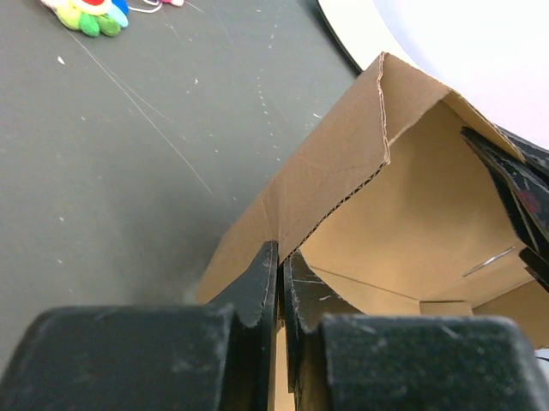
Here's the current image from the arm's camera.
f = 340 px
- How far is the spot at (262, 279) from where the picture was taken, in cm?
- 9.8 centimetres.
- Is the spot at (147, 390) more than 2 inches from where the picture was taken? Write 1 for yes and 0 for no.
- 0
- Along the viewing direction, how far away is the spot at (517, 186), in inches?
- 6.6 inches.
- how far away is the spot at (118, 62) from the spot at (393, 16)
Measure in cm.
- 60.4 centimetres.
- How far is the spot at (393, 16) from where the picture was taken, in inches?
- 26.7 inches.
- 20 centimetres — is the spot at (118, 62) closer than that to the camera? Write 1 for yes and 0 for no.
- 0
